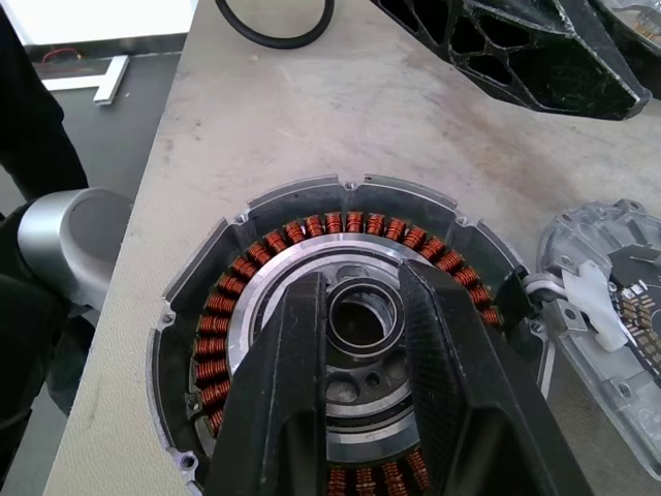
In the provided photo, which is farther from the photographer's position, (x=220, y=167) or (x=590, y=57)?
(x=220, y=167)

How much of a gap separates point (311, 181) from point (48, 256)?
244mm

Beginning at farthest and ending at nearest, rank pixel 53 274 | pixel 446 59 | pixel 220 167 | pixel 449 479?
1. pixel 53 274
2. pixel 220 167
3. pixel 446 59
4. pixel 449 479

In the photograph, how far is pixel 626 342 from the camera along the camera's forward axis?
8.8 centimetres

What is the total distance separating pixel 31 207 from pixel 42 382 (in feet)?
0.396

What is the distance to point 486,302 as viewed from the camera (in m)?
0.097

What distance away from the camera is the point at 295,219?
11.6 centimetres

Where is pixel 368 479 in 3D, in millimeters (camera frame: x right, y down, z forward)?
(8, 46, 79)

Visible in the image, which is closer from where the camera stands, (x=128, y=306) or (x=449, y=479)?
(x=449, y=479)

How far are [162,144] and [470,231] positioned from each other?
0.131 meters

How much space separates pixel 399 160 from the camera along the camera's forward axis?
6.29 inches

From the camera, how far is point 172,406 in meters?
0.087

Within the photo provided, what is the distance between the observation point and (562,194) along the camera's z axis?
0.147 meters

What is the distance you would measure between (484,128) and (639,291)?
0.091 m

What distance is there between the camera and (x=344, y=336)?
10.3 cm

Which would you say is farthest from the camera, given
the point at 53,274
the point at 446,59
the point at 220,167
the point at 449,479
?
the point at 53,274

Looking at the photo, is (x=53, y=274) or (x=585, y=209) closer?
(x=585, y=209)

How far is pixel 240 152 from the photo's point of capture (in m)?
0.163

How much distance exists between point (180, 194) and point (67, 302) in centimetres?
20.2

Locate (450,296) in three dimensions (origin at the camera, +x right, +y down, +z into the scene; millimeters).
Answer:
(22, 9, 73)

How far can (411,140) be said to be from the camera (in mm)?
166

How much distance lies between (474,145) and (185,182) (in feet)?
0.377

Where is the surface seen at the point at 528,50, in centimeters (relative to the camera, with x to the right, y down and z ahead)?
(4.0, -3.9, 8.1)
